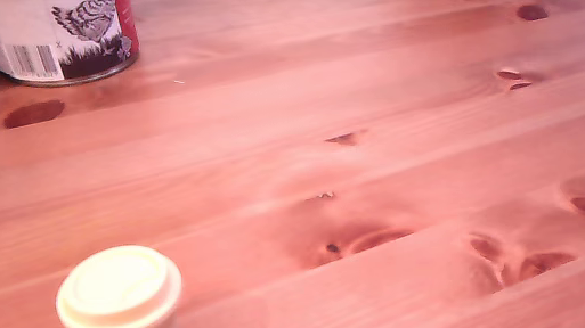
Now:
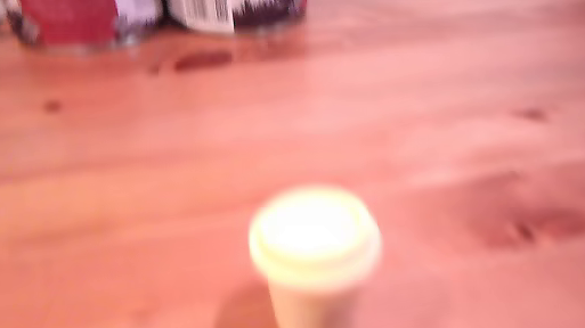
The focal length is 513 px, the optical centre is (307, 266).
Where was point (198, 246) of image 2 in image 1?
[31, 305]
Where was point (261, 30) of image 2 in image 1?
[94, 75]
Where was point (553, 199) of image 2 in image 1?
[357, 215]
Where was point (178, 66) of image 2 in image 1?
[8, 121]
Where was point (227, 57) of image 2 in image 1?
[59, 107]
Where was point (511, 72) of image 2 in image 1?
[327, 99]
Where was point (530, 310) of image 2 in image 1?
[334, 317]
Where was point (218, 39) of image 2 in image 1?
[50, 87]
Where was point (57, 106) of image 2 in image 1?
out of view
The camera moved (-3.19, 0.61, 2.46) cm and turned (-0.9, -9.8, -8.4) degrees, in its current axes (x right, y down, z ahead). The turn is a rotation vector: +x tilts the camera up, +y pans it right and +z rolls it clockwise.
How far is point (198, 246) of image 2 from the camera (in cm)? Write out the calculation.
Match in image 1: (31, 305)
Lens distortion: small
With the camera's turn undone = (31, 305) rotated by (0.9, 9.8, 8.4) degrees = (133, 263)
Parallax in x = 133 - 198 = -65 px
Pixels from centre = 133 - 307 = -174 px
Depth = (focal length · move right - pixels from centre · move ahead) / parallax = (513 · (-3.19) - (-174) · 2.46) / (-65) = (-1636.47 - (-428.04)) / (-65) = -1208.43 / (-65) = 18.6 cm
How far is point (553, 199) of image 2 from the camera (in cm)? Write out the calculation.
Match in image 1: (357, 215)
Lens distortion: small
With the camera's turn undone = (357, 215) rotated by (0.9, 9.8, 8.4) degrees = (456, 220)
Parallax in x = 456 - 553 = -97 px
Pixels from centre = 456 - 307 = 149 px
Depth = (focal length · move right - pixels from centre · move ahead) / parallax = (513 · (-3.19) - 149 · 2.46) / (-97) = (-1636.47 - 366.54) / (-97) = -2003.01 / (-97) = 20.6 cm
